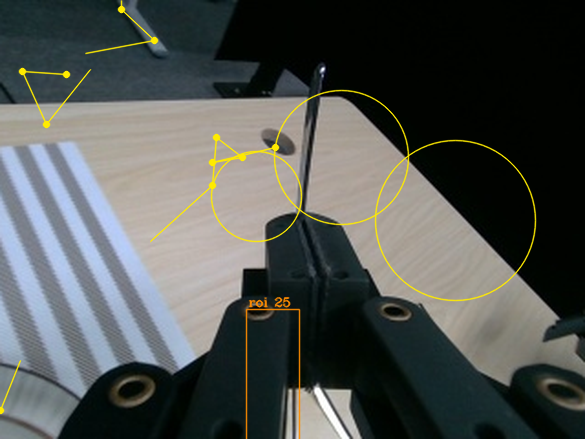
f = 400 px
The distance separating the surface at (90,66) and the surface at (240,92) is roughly 645 millimetres.
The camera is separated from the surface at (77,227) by 291 millimetres.
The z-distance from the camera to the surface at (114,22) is 1735 millimetres.
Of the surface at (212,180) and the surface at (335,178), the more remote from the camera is the surface at (335,178).
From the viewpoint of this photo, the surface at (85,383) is 231 millimetres away.
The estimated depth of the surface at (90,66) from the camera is 1462 millimetres.
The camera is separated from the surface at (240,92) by 1830 millimetres.
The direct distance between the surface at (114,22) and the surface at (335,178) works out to 1710 millimetres.
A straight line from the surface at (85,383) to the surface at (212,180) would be 224 millimetres long.
